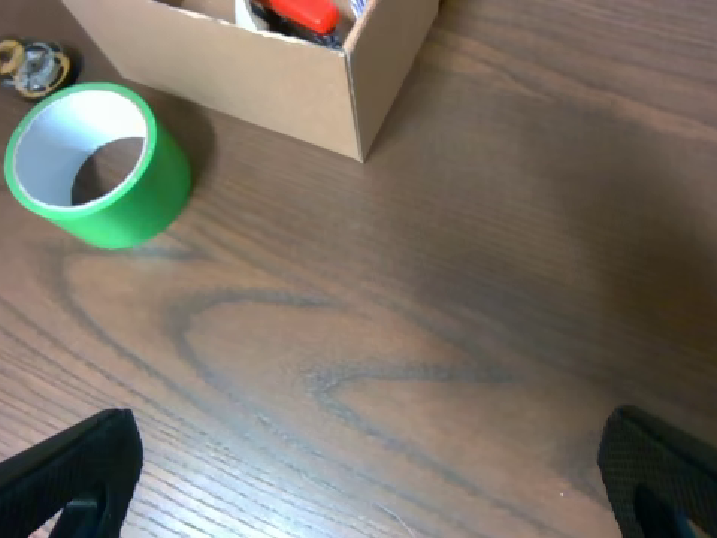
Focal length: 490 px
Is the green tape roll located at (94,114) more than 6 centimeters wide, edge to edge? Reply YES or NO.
YES
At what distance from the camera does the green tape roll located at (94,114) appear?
About 30.3 centimeters
